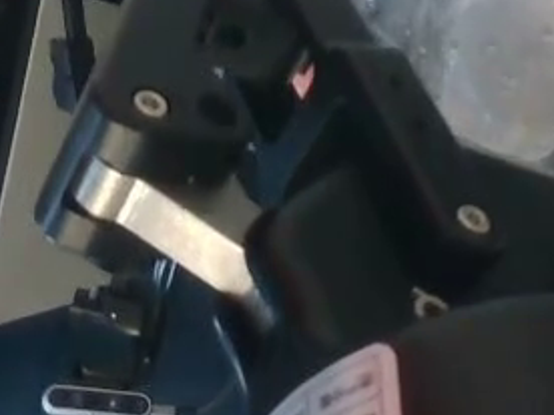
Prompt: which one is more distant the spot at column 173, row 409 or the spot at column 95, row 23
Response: The spot at column 95, row 23

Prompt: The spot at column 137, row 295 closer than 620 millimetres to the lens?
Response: Nope

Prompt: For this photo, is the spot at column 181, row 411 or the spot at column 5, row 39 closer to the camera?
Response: The spot at column 181, row 411

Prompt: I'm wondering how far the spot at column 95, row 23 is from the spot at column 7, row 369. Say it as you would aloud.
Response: One thousand seven hundred nine millimetres

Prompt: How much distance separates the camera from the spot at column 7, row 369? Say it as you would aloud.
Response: Two thousand eight hundred eighty-five millimetres

